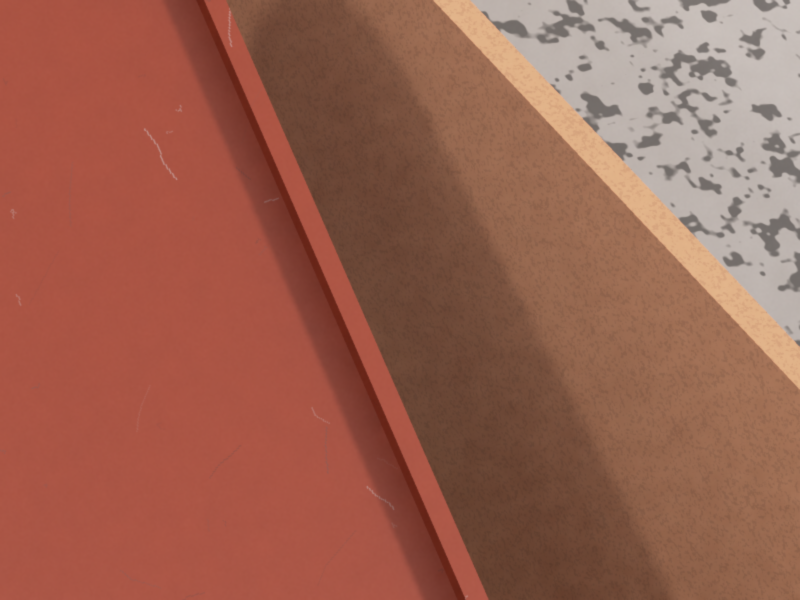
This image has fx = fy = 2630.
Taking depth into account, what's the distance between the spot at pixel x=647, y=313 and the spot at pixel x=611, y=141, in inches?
12.7

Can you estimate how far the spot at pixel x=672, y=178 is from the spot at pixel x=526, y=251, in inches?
11.7

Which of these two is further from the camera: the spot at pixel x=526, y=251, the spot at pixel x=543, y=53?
spot at pixel x=543, y=53

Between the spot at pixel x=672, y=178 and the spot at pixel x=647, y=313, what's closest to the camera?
spot at pixel x=647, y=313

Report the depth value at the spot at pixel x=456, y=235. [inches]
19.9

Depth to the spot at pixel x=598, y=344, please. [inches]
19.0

